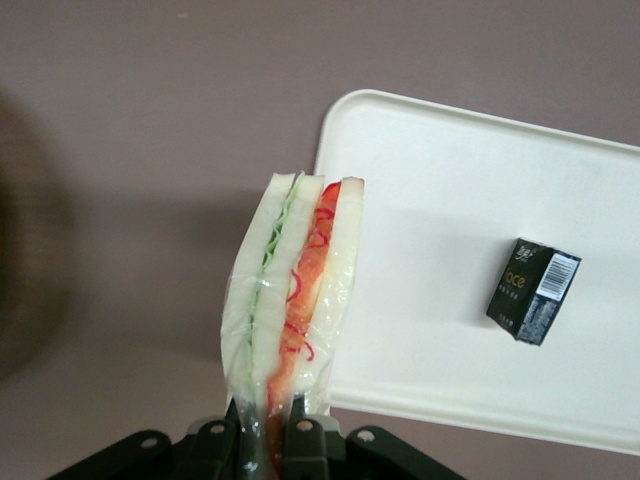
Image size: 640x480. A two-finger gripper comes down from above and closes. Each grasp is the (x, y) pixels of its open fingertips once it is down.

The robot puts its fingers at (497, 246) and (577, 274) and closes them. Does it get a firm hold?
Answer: Yes

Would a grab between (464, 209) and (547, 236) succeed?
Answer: No

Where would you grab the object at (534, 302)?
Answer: [[493, 333], [545, 236]]

